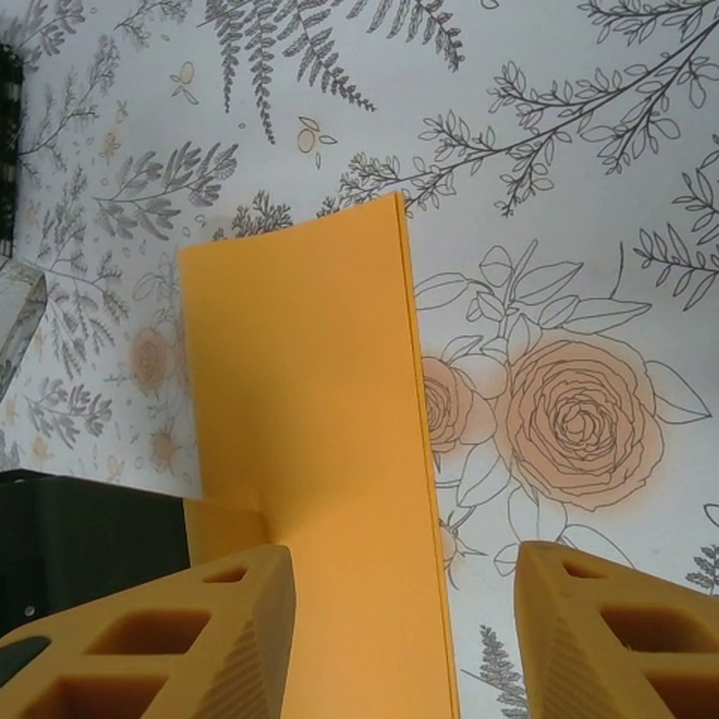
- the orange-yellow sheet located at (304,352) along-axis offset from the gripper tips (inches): 4
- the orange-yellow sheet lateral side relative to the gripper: left
